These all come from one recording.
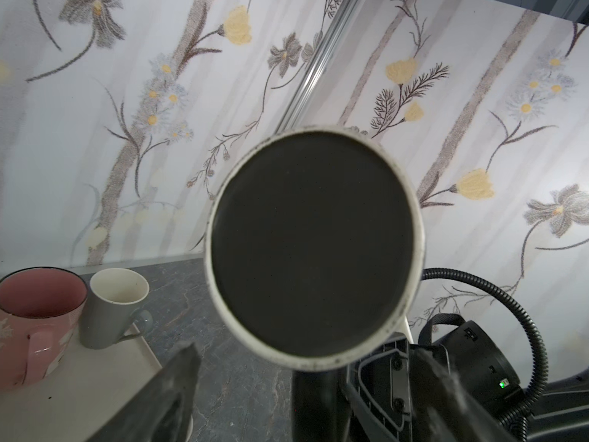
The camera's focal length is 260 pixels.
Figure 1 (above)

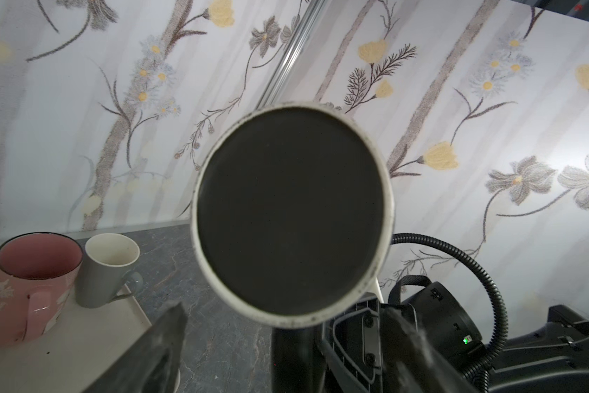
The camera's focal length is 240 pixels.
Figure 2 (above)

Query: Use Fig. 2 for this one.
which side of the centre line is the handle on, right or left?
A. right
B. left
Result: B
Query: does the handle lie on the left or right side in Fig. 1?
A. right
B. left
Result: B
